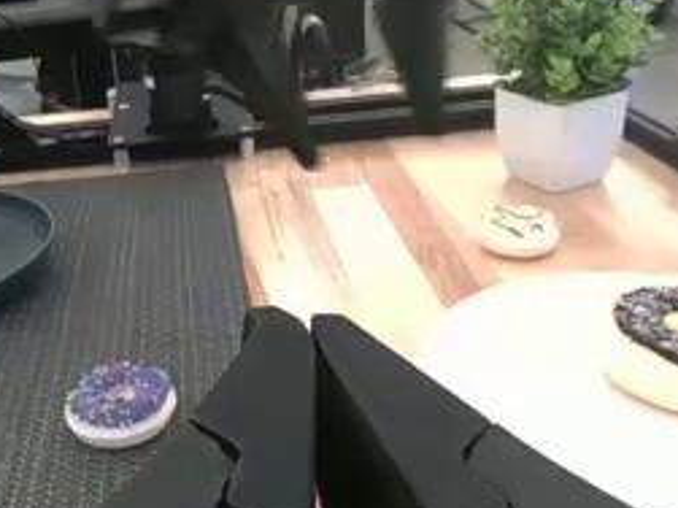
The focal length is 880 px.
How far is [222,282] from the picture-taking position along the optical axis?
0.524 m

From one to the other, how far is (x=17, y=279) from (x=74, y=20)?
24.82 inches

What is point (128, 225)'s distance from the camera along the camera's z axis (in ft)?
1.977

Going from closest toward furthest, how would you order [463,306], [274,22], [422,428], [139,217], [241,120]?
1. [422,428]
2. [274,22]
3. [463,306]
4. [139,217]
5. [241,120]

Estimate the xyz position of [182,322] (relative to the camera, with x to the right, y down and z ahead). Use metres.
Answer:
(-0.086, 0.037, 0.480)

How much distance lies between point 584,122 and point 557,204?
57 millimetres

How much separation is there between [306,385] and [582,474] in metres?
0.299

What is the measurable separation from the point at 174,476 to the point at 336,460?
27 millimetres

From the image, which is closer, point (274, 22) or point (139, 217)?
point (274, 22)

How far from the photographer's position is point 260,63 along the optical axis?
32.7 cm

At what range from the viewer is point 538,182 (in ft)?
2.128

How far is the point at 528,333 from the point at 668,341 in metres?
0.078

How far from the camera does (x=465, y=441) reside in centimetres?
7.5

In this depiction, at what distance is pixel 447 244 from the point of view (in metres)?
0.567

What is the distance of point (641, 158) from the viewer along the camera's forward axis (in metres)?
0.694

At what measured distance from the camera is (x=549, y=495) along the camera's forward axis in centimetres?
6.7

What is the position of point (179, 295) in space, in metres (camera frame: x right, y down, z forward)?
(-0.093, 0.024, 0.510)

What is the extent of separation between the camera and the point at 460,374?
414 millimetres

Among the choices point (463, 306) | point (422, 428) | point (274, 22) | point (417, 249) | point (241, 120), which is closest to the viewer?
point (422, 428)

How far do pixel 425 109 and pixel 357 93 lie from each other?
1.401 feet

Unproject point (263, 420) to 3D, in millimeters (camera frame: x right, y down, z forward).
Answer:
(-7, 14, 77)

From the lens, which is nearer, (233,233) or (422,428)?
(422,428)

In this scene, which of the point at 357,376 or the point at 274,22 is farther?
the point at 274,22
